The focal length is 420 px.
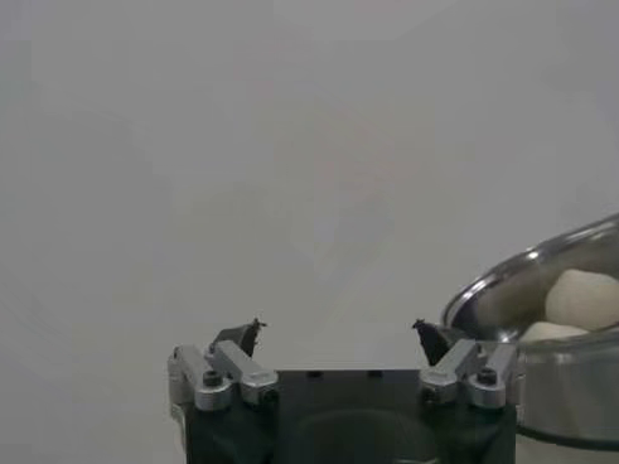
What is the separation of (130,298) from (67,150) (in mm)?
226

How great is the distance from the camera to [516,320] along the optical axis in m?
0.436

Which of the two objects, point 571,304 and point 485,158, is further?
point 485,158

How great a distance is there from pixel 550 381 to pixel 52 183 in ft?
2.066

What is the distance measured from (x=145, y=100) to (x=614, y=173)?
735 mm

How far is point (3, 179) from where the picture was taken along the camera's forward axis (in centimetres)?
57.6

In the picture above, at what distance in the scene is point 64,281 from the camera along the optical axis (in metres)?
0.582

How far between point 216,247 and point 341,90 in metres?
0.301

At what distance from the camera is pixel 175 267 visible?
59.9 cm

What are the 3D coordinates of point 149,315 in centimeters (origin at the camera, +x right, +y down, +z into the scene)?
(-22.9, 12.0, 59.4)

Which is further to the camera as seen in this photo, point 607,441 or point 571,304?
point 571,304

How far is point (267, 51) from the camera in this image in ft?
2.038

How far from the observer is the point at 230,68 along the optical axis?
0.615m

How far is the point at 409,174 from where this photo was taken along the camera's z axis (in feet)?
2.075

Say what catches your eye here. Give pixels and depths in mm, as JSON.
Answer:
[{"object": "steamer", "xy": [617, 366], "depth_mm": 242}]

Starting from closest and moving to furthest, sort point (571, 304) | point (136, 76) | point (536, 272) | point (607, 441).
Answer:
point (607, 441), point (571, 304), point (536, 272), point (136, 76)

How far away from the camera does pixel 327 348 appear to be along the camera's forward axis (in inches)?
24.35

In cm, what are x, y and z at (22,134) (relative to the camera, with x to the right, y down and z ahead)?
(-40.1, -13.6, 58.0)
